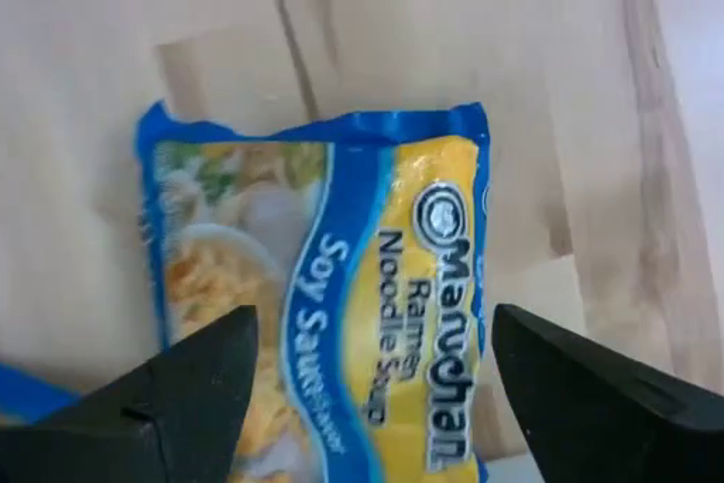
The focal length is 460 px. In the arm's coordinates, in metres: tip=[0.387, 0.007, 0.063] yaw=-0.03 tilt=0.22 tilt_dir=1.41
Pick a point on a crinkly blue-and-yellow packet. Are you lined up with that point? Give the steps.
Crinkly blue-and-yellow packet: at (315, 223)
Spot straight below the gripper: (373, 295)
Error right in the image ≈ -0.018 m
Error up in the image ≈ 0.022 m
Image right, in the arm's axes = (cos(yaw), sin(yaw)) = (cos(-0.03), sin(-0.03)) = (1.000, -0.030)
Image up, in the arm's axes = (-sin(yaw), cos(yaw)) = (0.030, 1.000)
Move = error right × image right + error up × image up = -0.018 × (1.000, -0.030) + 0.022 × (0.030, 1.000) = (-0.017, 0.023) m
Goal = tip + move = (0.387, 0.007) + (-0.017, 0.023) = (0.370, 0.030) m
Length of the move = √((-0.017)² + 0.023²) = 0.029 m
Lined up (within 0.02 m)? 0.029 ≥ 0.02, so no
